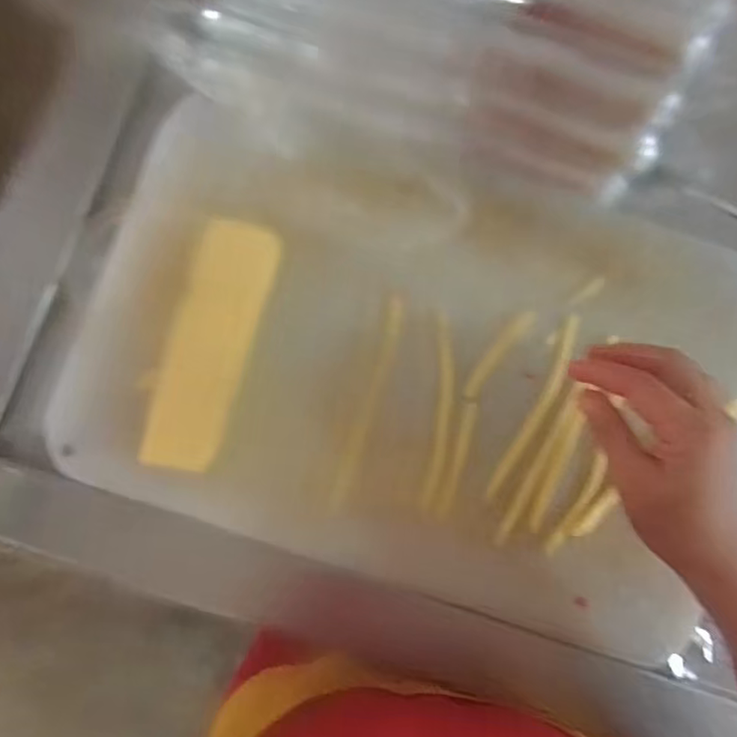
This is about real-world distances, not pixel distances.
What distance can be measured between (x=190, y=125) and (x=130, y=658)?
3.752 feet

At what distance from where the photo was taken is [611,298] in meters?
0.409

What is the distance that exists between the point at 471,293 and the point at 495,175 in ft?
0.281

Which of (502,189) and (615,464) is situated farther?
(502,189)

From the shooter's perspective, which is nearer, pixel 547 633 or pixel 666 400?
pixel 666 400

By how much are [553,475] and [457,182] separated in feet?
0.701

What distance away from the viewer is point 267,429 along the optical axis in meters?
0.387

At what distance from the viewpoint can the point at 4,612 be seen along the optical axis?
3.869ft

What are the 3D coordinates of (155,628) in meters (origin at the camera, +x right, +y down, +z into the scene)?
(-0.433, 0.529, 1.194)

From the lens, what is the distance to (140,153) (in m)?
0.407

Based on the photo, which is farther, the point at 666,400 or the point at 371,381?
the point at 371,381

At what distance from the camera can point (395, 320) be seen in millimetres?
403

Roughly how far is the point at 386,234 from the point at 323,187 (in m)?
0.054

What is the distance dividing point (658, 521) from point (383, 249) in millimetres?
237

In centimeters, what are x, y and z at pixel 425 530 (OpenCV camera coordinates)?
(3.7, 10.6, 38.5)

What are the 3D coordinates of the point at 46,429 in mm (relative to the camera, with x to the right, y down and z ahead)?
(-215, 41, 392)

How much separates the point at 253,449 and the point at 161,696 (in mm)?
1047

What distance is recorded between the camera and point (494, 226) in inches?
16.20

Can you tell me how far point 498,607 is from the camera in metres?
0.402

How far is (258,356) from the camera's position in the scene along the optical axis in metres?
0.387

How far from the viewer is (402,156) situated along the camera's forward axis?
1.351 feet
